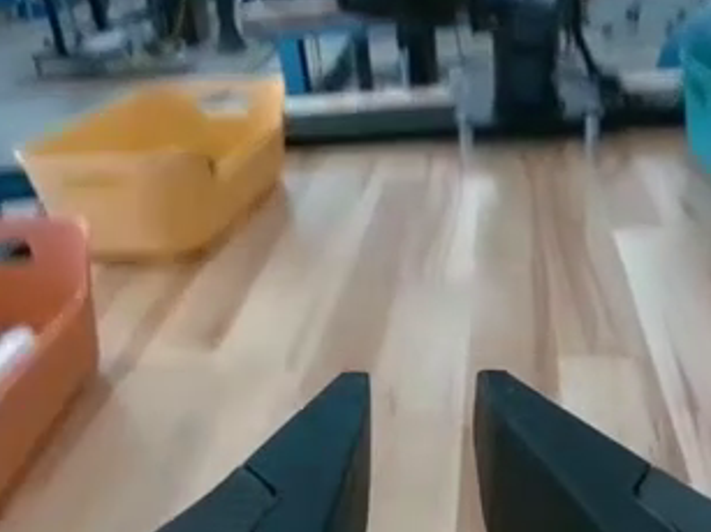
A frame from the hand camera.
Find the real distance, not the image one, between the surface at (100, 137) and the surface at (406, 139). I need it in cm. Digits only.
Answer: 26.7
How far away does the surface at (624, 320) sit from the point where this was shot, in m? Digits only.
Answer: 0.386
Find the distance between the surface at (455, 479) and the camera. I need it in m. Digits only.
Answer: 0.299
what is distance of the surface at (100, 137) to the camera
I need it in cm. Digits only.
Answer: 60.7
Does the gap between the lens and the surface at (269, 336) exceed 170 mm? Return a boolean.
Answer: True
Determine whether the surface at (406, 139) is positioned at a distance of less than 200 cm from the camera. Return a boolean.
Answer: True
